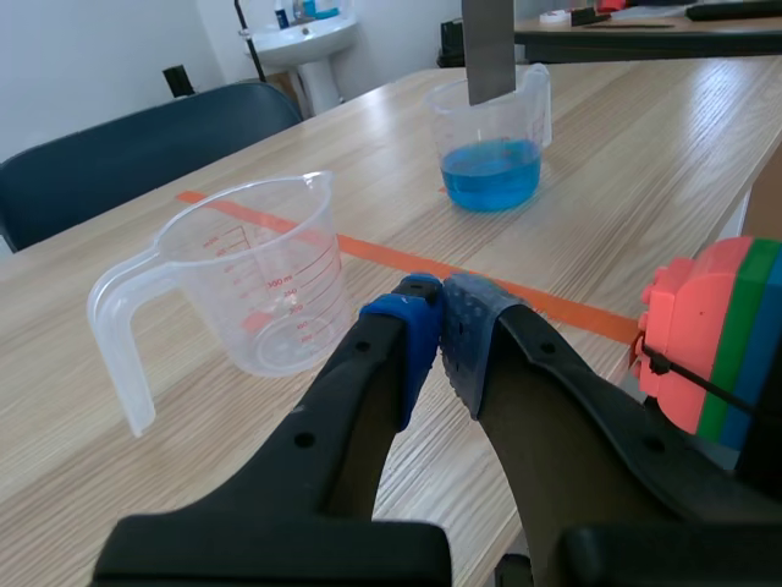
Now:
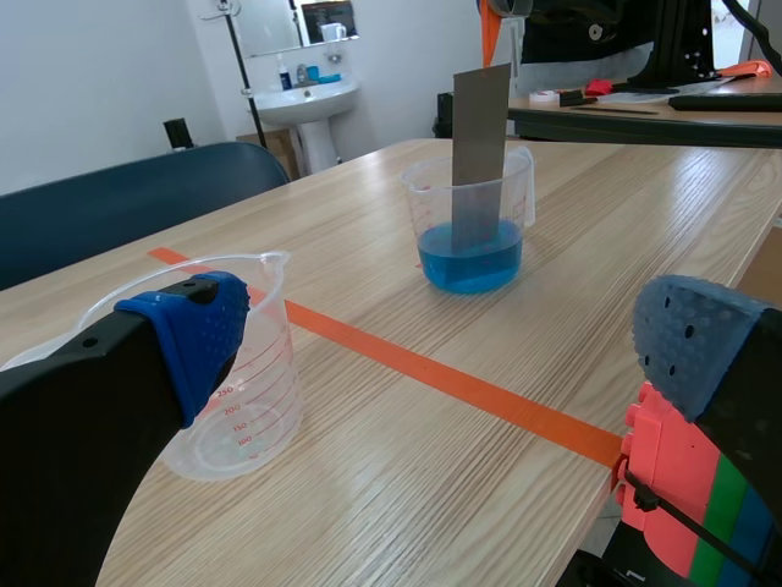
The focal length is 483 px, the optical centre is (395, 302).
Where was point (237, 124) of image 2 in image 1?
[236, 68]
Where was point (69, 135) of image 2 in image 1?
[68, 89]
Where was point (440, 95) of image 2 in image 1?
[443, 25]
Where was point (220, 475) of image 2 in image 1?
[285, 371]
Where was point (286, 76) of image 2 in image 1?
[282, 13]
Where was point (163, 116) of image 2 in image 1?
[160, 64]
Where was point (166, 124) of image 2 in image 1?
[165, 72]
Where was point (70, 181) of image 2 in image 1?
[92, 131]
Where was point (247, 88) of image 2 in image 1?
[244, 28]
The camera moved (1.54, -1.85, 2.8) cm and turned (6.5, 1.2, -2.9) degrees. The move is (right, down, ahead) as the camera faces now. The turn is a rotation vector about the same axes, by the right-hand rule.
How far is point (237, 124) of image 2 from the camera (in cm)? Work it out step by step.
Same point in image 1: (236, 68)
Lens distortion: small
With the camera's turn undone = (236, 68) rotated by (-6.5, -1.2, 2.9) degrees = (243, 124)
Shift in x = 243 − 237 = 6 px, too small to triangulate
Depth ≈ 246.0 cm
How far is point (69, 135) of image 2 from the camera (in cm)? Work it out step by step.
Same point in image 1: (68, 89)
Lens distortion: small
With the camera's turn undone = (68, 89) rotated by (-6.5, -1.2, 2.9) degrees = (77, 133)
Shift in x = 77 − 69 = 8 px, too small to triangulate
Depth ≈ 201.0 cm
